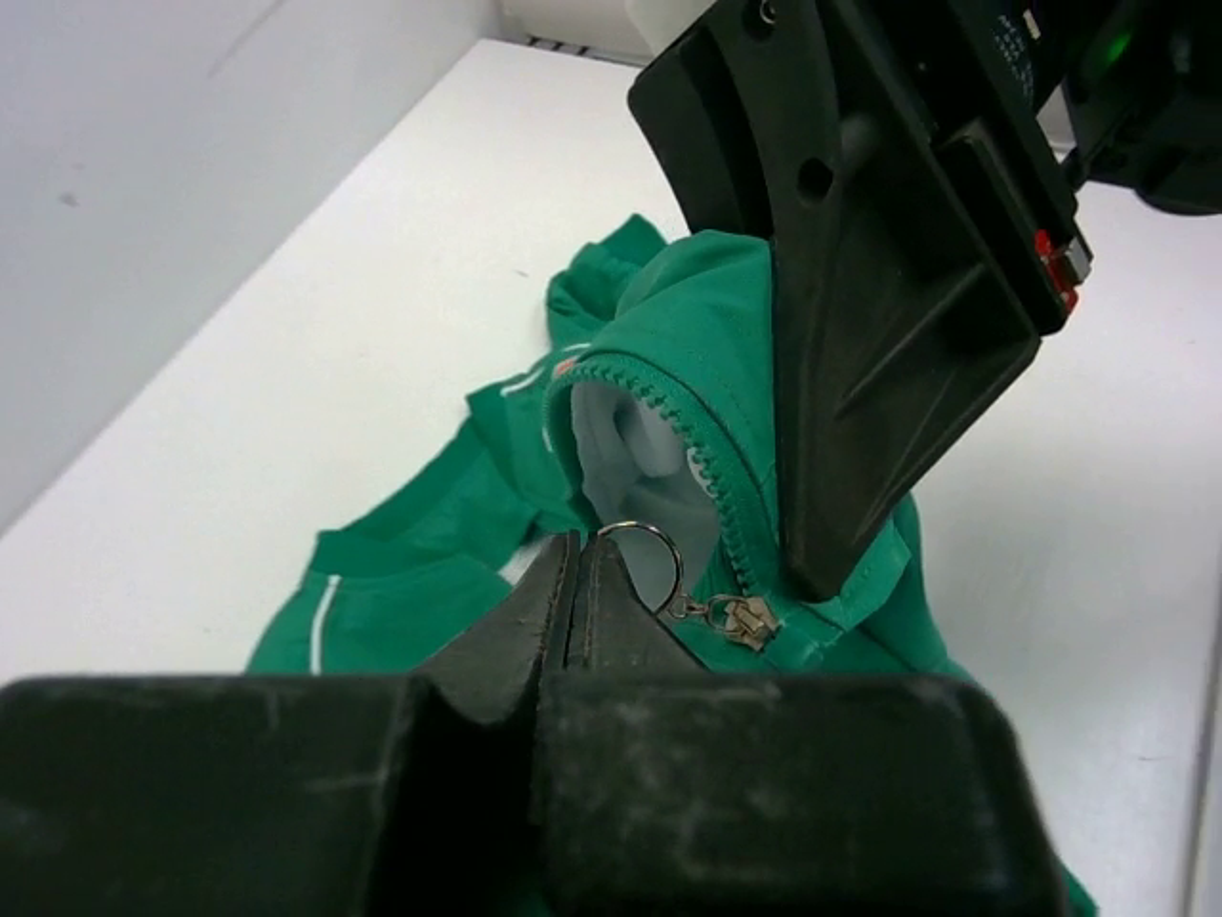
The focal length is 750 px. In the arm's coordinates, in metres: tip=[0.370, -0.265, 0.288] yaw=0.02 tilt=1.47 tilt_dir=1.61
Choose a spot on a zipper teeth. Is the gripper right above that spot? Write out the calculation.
Zipper teeth: pixel (617, 377)
Going straight down, the gripper lands at: (694, 797)
Gap right in the image ≈ 0.010 m (as if seen from straight overhead; perspective puts the point's pixel left of the landing spot)
Gap up in the image ≈ 0.024 m
Image right, in the arm's axes = (cos(yaw), sin(yaw)) = (cos(0.02), sin(0.02)) = (1.000, 0.020)
Image up, in the arm's axes = (-sin(yaw), cos(yaw)) = (-0.020, 1.000)
Move = gap right · image right + gap up · image up = 0.010 · (1.000, 0.020) + 0.024 · (-0.020, 1.000) = (0.010, 0.024) m
Target = tip + move = (0.370, -0.265) + (0.010, 0.024) = (0.380, -0.241) m
Length of the move = √(0.010² + 0.024²) = 0.026 m
Lined up (within 0.02 m)? 0.026 ≥ 0.02, so no
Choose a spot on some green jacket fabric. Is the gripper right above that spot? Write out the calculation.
Green jacket fabric: pixel (669, 325)
Going straight down, the gripper lands at: (694, 797)
Gap right in the image ≈ 0.021 m (as if seen from straight overhead; perspective puts the point's pixel left of the landing spot)
Gap up in the image ≈ 0.035 m
Image right, in the arm's axes = (cos(yaw), sin(yaw)) = (cos(0.02), sin(0.02)) = (1.000, 0.020)
Image up, in the arm's axes = (-sin(yaw), cos(yaw)) = (-0.020, 1.000)
Move = gap right · image right + gap up · image up = 0.021 · (1.000, 0.020) + 0.035 · (-0.020, 1.000) = (0.020, 0.035) m
Target = tip + move = (0.370, -0.265) + (0.020, 0.035) = (0.390, -0.230) m
Length of the move = √(0.020² + 0.035²) = 0.040 m
Lined up (within 0.02 m)? 0.040 ≥ 0.02, so no
